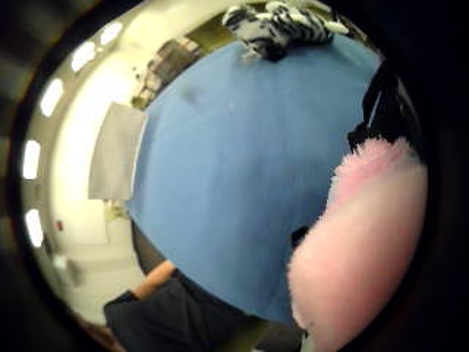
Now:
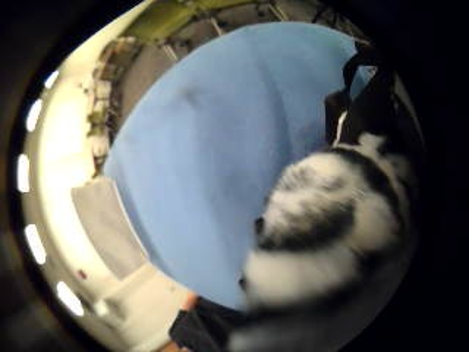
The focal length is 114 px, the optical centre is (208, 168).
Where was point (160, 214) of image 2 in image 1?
[182, 103]
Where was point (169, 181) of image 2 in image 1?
[204, 73]
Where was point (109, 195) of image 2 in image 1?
[136, 121]
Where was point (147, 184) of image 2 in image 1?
[184, 88]
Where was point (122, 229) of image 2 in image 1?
[128, 152]
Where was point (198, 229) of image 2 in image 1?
[212, 87]
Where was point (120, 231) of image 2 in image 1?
[126, 152]
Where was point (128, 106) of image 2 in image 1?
hidden
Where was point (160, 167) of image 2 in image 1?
[201, 71]
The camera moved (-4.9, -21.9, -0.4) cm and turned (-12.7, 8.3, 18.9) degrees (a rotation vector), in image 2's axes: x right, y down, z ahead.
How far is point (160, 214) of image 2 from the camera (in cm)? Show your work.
Same point in image 1: (182, 103)
Lens distortion: too large to triangulate
Estimated depth: about 16.7 cm
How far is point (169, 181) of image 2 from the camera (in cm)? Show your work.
Same point in image 1: (204, 73)
Lens distortion: too large to triangulate
Estimated depth: about 13.3 cm
